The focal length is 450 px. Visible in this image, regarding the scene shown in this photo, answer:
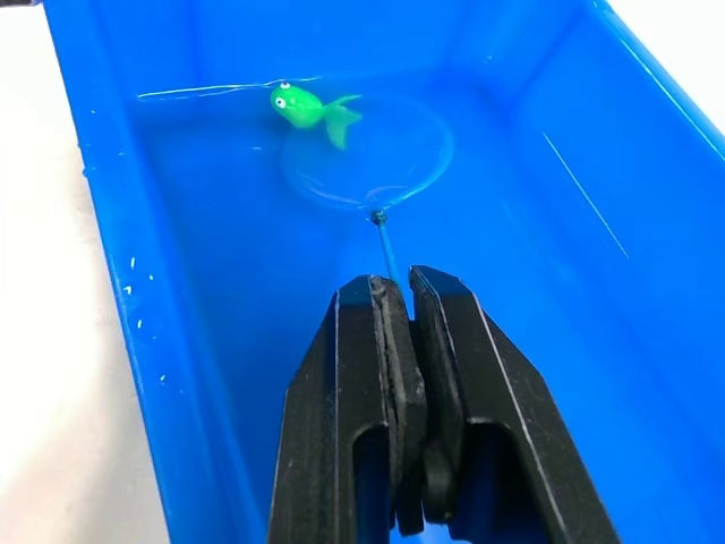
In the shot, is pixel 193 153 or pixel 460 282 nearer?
pixel 460 282

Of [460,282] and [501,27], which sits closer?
[460,282]

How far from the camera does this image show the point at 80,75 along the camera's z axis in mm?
110

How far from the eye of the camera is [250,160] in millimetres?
180

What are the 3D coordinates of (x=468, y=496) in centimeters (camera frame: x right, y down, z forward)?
(1.4, 3.1, 6.0)

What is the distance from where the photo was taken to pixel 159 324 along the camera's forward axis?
8.6cm

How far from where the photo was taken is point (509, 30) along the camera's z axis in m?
0.208

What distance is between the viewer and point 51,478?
0.127m

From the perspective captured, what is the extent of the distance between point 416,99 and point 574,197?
0.286 ft

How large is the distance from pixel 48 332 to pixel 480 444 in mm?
150

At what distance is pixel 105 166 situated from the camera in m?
0.099

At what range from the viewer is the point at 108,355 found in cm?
14.8

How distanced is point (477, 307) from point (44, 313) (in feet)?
0.487

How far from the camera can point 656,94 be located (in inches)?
6.61

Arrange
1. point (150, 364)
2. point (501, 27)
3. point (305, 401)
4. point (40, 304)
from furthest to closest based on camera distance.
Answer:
1. point (501, 27)
2. point (40, 304)
3. point (150, 364)
4. point (305, 401)

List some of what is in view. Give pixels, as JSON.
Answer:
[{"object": "small round net", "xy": [367, 153]}]

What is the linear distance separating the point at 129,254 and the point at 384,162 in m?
0.123

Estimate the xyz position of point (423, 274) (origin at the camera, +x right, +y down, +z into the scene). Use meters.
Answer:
(0.011, 0.001, 0.084)
